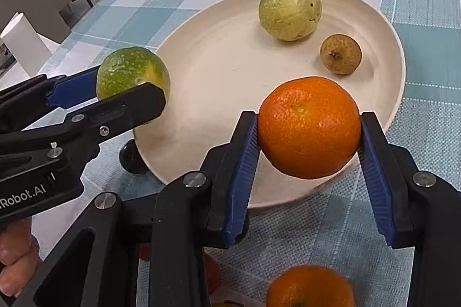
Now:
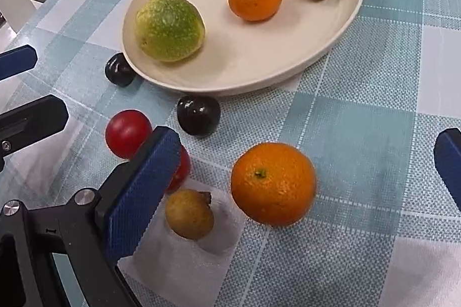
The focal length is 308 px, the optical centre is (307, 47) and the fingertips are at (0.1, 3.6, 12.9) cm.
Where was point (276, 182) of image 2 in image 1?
out of view
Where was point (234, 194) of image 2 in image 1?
out of view
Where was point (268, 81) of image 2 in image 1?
[301, 197]
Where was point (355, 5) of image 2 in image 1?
[396, 95]
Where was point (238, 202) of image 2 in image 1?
out of view
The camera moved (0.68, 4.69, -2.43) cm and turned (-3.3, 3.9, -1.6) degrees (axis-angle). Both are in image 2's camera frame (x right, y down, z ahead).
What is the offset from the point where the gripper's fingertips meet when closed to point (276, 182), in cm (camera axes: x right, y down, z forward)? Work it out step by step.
Match in image 1: out of view, so can't triangulate
Estimated depth ≈ 12.0 cm
Right of the camera ≈ -1.3 cm
Down from the camera ≈ 5.7 cm
Offset = (right, down, depth) - fingertips = (-1.3, 5.7, 12.0) - (0.1, 3.6, 12.9) = (-1.4, 2.1, -0.9) cm
Between the fingers? maybe
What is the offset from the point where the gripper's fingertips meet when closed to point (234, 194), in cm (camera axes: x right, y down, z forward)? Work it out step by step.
Match in image 1: out of view, so can't triangulate
Estimated depth ≈ 12.5 cm
Right of the camera ≈ -3.3 cm
Down from the camera ≈ 6.6 cm
Offset = (right, down, depth) - fingertips = (-3.3, 6.6, 12.5) - (0.1, 3.6, 12.9) = (-3.4, 3.0, -0.4) cm
Between the fingers? no
